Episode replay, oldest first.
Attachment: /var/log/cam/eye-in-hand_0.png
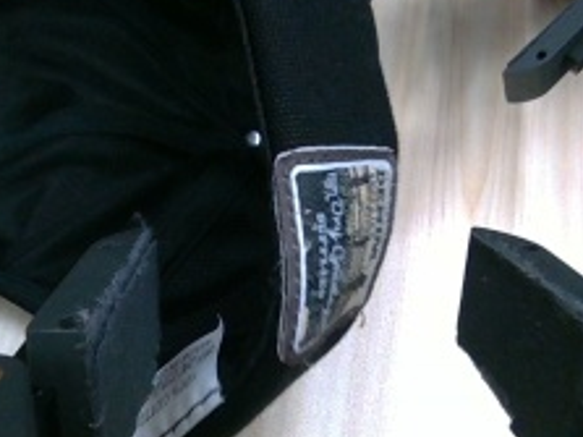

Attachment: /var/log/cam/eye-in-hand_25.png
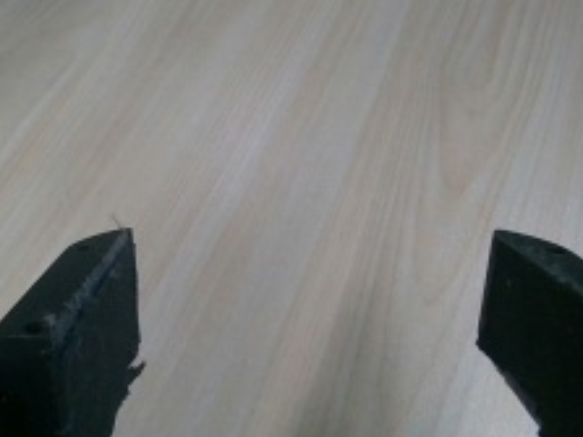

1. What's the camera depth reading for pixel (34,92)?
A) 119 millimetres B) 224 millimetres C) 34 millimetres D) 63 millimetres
B
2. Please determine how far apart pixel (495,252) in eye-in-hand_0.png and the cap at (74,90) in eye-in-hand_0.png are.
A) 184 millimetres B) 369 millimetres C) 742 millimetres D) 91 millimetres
A
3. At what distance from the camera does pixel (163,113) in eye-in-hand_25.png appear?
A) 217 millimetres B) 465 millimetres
A
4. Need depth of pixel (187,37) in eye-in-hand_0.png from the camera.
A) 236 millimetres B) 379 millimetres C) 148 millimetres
A
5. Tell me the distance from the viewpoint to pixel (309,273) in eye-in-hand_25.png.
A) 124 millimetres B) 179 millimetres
B
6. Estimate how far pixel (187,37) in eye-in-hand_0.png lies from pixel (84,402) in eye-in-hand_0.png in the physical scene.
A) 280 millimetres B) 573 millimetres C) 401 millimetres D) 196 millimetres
D
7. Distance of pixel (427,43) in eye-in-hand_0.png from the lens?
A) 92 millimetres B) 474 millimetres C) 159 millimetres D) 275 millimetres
D
